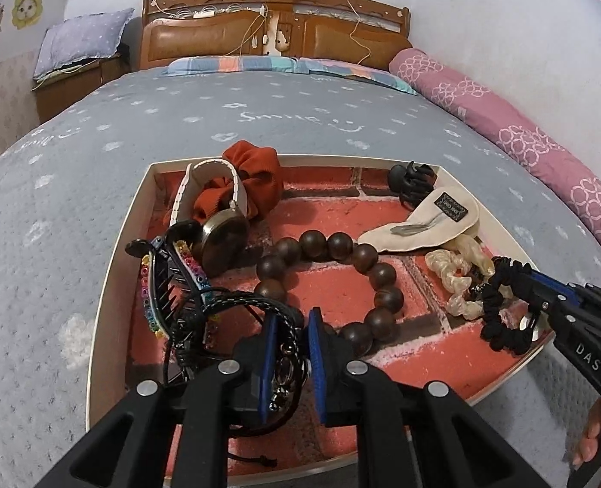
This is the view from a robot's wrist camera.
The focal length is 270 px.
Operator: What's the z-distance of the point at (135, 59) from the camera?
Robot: I'd estimate 113cm.
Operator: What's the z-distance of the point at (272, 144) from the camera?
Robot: I'd estimate 35cm.
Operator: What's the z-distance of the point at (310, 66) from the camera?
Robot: I'd estimate 111cm.
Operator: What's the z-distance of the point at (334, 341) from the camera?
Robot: I'd estimate 9cm.
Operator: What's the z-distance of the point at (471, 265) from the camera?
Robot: I'd estimate 18cm.
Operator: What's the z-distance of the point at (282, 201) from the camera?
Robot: I'd estimate 24cm.
